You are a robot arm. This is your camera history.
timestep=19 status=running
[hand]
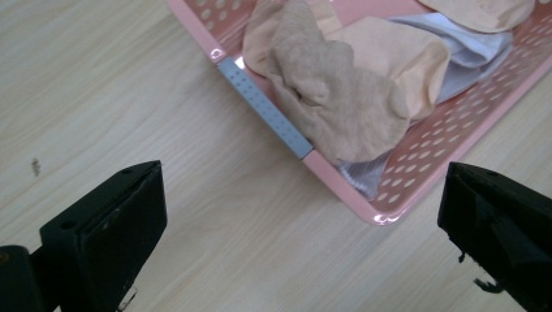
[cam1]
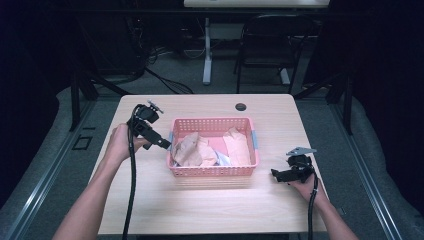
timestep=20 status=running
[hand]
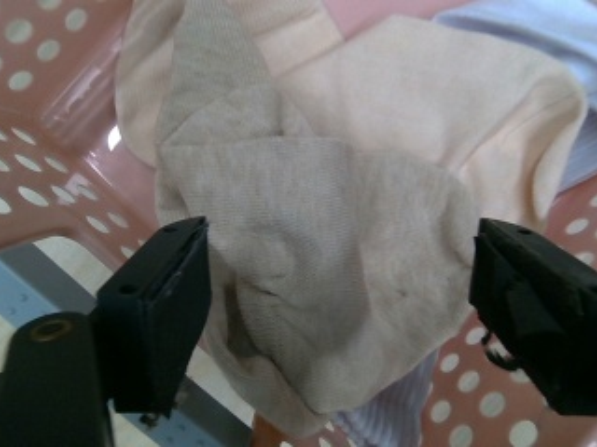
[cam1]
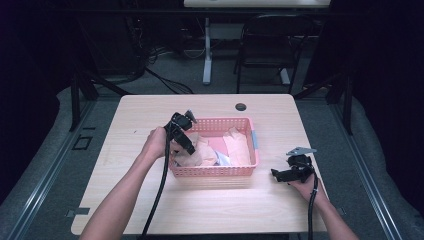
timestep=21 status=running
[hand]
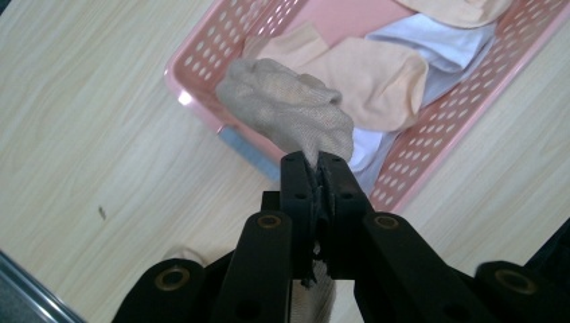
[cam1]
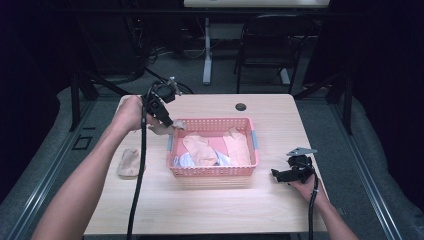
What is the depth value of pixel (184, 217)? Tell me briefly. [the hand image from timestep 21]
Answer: Close to 31.7 centimetres.
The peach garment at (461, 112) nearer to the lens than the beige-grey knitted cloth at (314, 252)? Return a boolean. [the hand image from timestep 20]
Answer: false
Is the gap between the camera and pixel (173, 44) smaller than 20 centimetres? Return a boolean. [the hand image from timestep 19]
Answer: false
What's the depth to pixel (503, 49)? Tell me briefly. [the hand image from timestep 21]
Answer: 24.9 centimetres from the camera.
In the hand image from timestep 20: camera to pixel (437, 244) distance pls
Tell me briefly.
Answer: 15.0 centimetres.
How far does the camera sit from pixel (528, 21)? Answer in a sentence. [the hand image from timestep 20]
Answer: I'd estimate 14.9 centimetres.
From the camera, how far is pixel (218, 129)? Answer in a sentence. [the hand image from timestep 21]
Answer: It's roughly 22.6 centimetres from the lens.
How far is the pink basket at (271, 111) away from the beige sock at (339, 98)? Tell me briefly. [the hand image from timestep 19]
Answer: roughly 5.9 centimetres
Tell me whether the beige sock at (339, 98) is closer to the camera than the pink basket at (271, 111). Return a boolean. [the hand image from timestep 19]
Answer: false
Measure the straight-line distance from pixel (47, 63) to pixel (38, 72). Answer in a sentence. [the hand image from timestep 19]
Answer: The distance is about 1.1 centimetres.
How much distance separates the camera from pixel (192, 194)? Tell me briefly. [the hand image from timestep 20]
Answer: Estimated at 10.5 centimetres.
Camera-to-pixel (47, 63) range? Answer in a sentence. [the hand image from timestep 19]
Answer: That's 25.2 centimetres.
